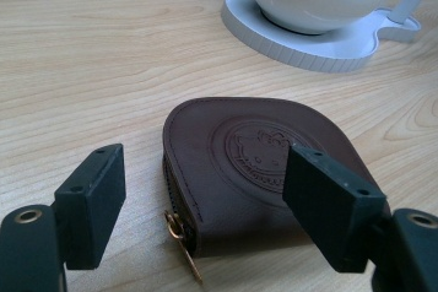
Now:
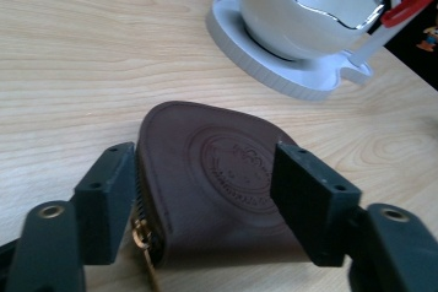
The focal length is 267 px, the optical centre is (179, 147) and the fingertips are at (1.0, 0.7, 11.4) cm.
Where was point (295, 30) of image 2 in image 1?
[314, 2]
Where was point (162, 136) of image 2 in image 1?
[185, 134]
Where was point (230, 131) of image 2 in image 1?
[253, 118]
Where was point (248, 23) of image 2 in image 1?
[264, 8]
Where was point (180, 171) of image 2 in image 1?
[205, 163]
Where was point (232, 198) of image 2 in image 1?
[260, 182]
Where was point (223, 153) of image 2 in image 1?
[248, 141]
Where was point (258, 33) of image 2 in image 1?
[276, 15]
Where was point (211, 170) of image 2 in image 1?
[236, 158]
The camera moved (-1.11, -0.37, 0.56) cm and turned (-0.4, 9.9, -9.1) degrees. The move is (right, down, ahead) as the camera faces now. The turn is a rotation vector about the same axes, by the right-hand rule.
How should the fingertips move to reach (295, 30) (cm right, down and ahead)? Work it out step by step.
Same point in image 1: (314, 2)
Lens distortion: small
Without the rotation = (314, 2) rotated by (0.4, -9.9, 9.1) degrees = (280, 28)
Parallax in x = 280 - 295 = -15 px
Pixels from centre = 280 - 179 = 101 px
Depth = (focal length * move right - pixels from centre * move ahead) / parallax = (267 * (-1.11) - 101 * 0.56) / (-15) = (-296.37 - 56.56) / (-15) = -352.93 / (-15) = 23.5 cm
Right of the camera = (x - centre x) * depth / focal length = (295 - 179) * 23.5 / 267 = 10.2 cm
Down from the camera = (y - centre y) * depth / focal length = (30 - 147) * 23.5 / 267 = -10.3 cm
From the fingertips = (right, down, depth) - fingertips = (10.2, -10.3, 23.5) - (1.0, 0.7, 11.4) = (9.2, -11.0, 12.1) cm
Between the fingers? no
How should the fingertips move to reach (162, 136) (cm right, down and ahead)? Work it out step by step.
Same point in image 1: (185, 134)
Lens distortion: small
Without the rotation = (185, 134) rotated by (0.4, -9.9, 9.1) degrees = (141, 129)
Parallax in x = 141 - 162 = -21 px
Pixels from centre = 141 - 179 = -38 px
Depth = (focal length * move right - pixels from centre * move ahead) / parallax = (267 * (-1.11) - (-38) * 0.56) / (-21) = (-296.37 - (-21.28)) / (-21) = -275.09 / (-21) = 13.1 cm
Right of the camera = (x - centre x) * depth / focal length = (162 - 179) * 13.1 / 267 = -0.8 cm
Down from the camera = (y - centre y) * depth / focal length = (136 - 147) * 13.1 / 267 = -0.5 cm
From the fingertips = (right, down, depth) - fingertips = (-0.8, -0.5, 13.1) - (1.0, 0.7, 11.4) = (-1.8, -1.2, 1.7) cm
Between the fingers? no
